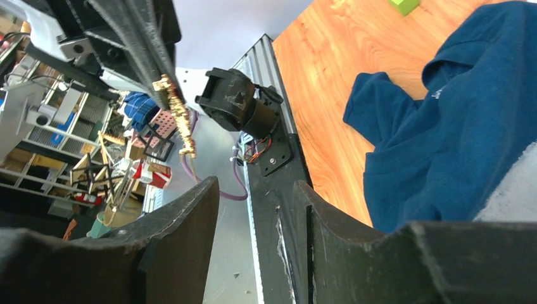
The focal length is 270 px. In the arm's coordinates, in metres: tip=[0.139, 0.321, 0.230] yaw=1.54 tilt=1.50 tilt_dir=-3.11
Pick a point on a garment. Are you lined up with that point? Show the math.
Garment: at (450, 139)
Where the gripper would land if it went straight down: (404, 254)
Gap right in the image: about 0.084 m
Gap up in the image: about 0.056 m
Image right, in the arm's axes = (cos(yaw), sin(yaw)) = (cos(1.54), sin(1.54)) = (0.031, 1.000)
Image up, in the arm's axes = (-sin(yaw), cos(yaw)) = (-1.000, 0.031)
Move = gap right * image right + gap up * image up = 0.084 * (0.031, 1.000) + 0.056 * (-1.000, 0.031) = (-0.053, 0.086) m
New position = tip + move = (0.139, 0.321) + (-0.053, 0.086) = (0.086, 0.407) m
Distance to move = sqrt((-0.053)^2 + 0.086^2) = 0.101 m
Lined up (within 0.02 m)? 0.101 >= 0.02, so no
